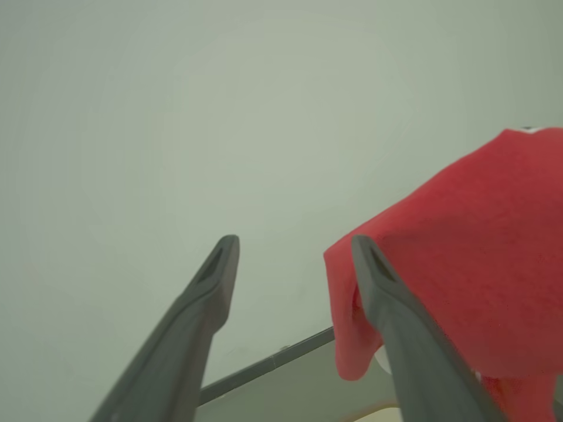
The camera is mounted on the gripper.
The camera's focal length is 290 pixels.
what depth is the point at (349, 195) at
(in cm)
58.5 centimeters
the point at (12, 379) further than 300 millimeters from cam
yep
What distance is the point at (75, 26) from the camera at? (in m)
0.333 meters
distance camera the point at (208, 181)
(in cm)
46.6 centimeters
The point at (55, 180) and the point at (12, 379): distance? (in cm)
35.0 centimeters
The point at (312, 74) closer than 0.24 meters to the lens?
nope
